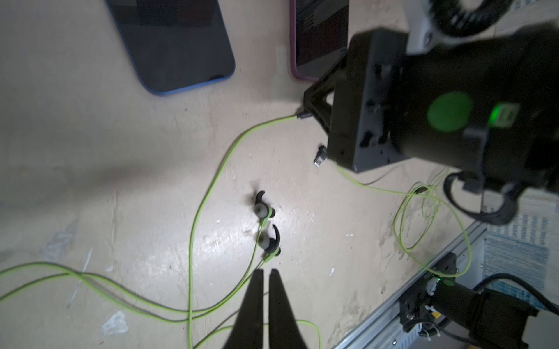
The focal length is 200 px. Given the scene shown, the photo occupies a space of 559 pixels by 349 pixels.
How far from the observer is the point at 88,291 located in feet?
0.438

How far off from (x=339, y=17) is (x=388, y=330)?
1.438ft

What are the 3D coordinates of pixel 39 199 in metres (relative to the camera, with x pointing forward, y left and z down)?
(0.117, 0.139, 0.017)

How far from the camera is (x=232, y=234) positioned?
0.177 metres

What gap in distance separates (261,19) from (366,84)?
123mm

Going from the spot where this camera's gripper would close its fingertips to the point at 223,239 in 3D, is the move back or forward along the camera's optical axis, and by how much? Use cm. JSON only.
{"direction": "forward", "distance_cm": 7.8}

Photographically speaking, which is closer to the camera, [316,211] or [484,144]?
[484,144]

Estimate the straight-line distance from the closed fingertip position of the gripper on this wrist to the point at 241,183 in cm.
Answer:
9.3

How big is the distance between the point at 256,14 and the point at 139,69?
0.103 meters

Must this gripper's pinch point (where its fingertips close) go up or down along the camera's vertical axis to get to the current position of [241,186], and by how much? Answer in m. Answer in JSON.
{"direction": "up", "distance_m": 0.036}

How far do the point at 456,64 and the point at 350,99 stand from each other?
0.045 metres

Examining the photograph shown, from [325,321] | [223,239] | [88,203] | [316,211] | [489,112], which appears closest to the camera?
[489,112]

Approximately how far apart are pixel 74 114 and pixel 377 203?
0.320m

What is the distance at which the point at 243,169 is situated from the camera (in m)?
0.175

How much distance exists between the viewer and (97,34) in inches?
4.78

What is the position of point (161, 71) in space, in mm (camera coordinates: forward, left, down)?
(134, 75, -63)

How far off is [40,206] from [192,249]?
0.096 meters

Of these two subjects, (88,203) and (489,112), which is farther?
(88,203)

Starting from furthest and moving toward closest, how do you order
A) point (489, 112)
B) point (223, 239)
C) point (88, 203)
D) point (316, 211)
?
point (316, 211) → point (223, 239) → point (88, 203) → point (489, 112)

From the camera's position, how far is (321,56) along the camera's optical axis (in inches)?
7.71

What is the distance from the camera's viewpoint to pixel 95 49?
0.400 feet

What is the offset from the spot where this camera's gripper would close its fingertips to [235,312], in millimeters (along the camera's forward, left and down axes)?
(92, 33, 79)

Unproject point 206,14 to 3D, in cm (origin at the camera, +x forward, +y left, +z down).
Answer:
(14.3, 4.7, -10.7)

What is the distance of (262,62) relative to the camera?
0.565 ft

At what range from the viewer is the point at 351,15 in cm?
21.3

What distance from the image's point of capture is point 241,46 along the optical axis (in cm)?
16.2
